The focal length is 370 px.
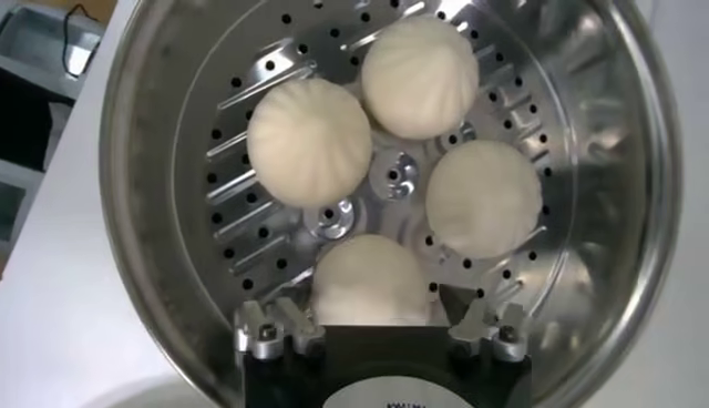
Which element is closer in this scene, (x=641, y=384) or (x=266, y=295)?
(x=266, y=295)

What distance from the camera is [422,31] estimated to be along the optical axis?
0.21m

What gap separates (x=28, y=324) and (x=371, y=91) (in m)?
0.38

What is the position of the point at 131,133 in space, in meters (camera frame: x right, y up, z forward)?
(-0.101, 0.033, 0.163)

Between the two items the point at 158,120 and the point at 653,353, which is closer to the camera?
the point at 158,120

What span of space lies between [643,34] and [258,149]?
0.22m

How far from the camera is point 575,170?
267mm

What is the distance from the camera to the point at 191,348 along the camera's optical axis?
0.537ft

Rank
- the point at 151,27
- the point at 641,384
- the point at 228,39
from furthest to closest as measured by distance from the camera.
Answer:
the point at 641,384 → the point at 228,39 → the point at 151,27

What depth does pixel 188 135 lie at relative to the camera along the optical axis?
0.732 feet

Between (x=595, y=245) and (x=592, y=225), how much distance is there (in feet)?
0.05

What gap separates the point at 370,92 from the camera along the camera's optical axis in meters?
0.23

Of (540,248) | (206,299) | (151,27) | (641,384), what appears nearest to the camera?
(151,27)

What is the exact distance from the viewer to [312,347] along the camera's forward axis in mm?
146

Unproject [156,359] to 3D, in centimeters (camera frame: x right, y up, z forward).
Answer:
(-19.4, -14.5, 35.1)

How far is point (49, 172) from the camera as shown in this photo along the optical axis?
350mm

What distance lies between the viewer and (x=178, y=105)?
0.699 feet

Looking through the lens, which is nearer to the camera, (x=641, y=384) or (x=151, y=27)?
(x=151, y=27)

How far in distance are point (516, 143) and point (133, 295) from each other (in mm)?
253

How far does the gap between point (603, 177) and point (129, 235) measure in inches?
11.04

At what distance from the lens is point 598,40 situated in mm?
222

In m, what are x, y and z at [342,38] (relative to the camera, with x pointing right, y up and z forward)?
(-0.011, 0.116, 0.250)

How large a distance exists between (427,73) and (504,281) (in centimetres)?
15.0
